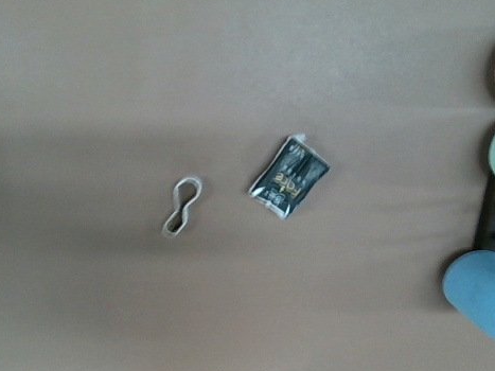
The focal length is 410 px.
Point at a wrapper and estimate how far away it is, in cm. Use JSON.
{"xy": [289, 175], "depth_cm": 43.3}
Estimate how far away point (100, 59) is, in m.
0.411
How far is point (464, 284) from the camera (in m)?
0.452
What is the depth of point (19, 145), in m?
0.440
